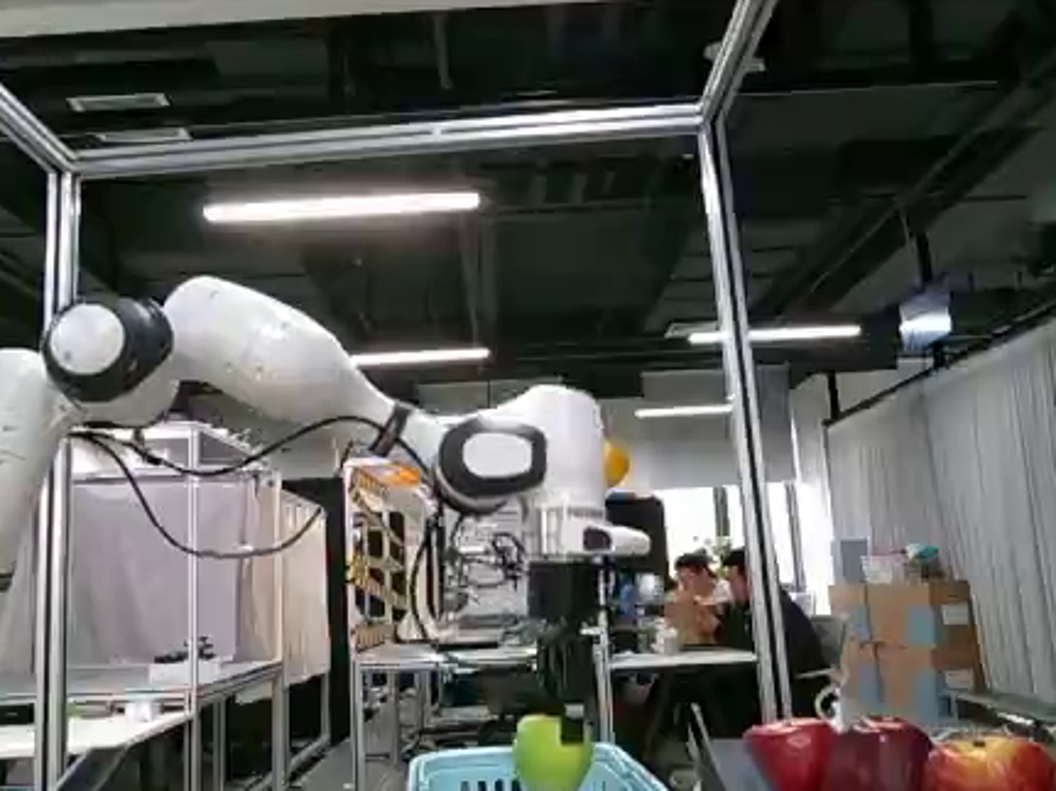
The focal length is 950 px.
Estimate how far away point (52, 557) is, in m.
1.540
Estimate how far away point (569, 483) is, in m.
0.852
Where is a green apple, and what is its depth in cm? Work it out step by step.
Pixel: (552, 765)
Endpoints: (513, 745), (589, 764)
Apparent size = √((589 - 513)² + (764 - 745)²) = 78 px
Physical size ≈ 7.6 cm
Distance from the camera = focal length × physical size / apparent size = 950 × 7.6 / 78 = 92.6 cm
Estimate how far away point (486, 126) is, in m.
1.647
